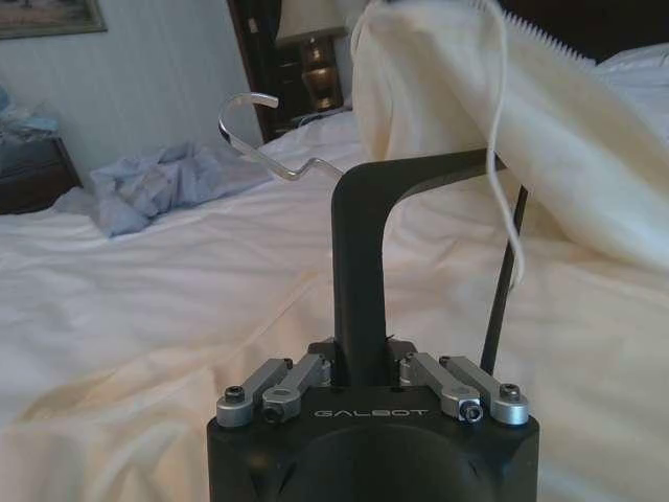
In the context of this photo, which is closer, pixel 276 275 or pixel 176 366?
pixel 176 366

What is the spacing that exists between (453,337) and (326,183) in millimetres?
565

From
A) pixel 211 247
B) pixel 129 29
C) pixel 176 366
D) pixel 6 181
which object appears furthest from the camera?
pixel 129 29

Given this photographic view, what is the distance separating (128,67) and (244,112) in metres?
0.928

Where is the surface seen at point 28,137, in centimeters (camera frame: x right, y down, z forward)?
(-169.3, -65.7, 224.6)

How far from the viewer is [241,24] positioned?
326.0 centimetres

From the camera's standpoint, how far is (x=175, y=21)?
3.059 m

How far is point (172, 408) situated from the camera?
28.2 cm

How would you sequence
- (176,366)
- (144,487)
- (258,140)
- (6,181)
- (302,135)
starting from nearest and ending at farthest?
(144,487) → (176,366) → (302,135) → (6,181) → (258,140)

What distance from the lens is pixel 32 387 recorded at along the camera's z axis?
350mm

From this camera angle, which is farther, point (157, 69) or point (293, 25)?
point (157, 69)

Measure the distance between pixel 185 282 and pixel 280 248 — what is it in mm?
124

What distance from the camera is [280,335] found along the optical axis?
0.318 m

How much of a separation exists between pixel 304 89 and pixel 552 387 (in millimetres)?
3579

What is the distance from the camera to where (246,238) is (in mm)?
583

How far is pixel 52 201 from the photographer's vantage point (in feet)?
7.841

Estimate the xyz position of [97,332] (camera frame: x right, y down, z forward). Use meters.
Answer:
(-0.245, 0.077, 0.420)

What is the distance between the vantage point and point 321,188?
2.552ft

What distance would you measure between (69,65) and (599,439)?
3427 millimetres

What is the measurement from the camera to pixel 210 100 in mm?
3344

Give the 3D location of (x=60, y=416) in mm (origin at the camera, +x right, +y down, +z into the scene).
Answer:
(-182, 105, 269)

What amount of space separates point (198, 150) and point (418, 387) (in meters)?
1.028

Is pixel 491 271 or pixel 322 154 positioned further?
pixel 322 154
